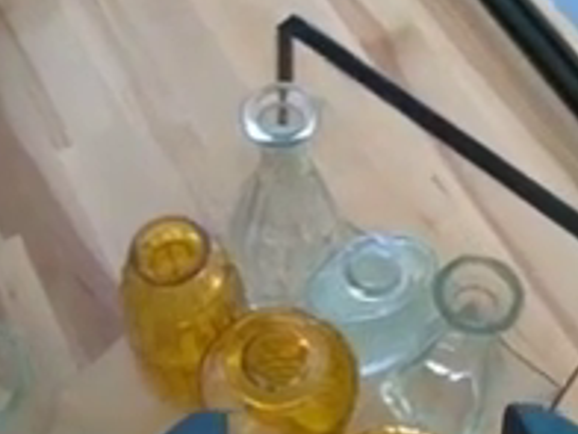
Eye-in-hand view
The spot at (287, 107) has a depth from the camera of 427 millimeters.
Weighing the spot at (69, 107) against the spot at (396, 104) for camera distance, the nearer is the spot at (396, 104).
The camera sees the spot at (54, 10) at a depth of 709 millimeters.
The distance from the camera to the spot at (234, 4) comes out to 708 millimeters.
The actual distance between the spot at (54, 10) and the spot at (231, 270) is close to 344 millimeters.
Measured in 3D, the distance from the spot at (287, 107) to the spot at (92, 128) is 262 millimeters.
